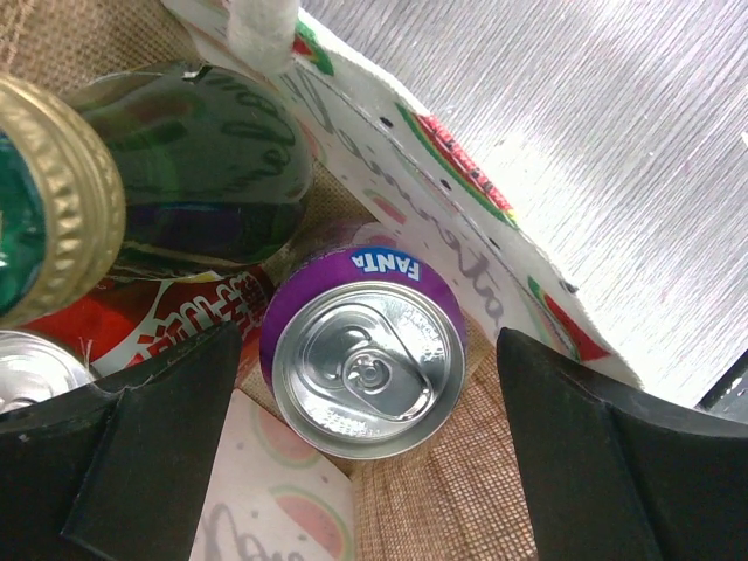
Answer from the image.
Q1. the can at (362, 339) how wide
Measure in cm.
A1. Around 5.9 centimeters across.

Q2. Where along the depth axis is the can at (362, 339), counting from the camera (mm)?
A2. 123 millimeters from the camera.

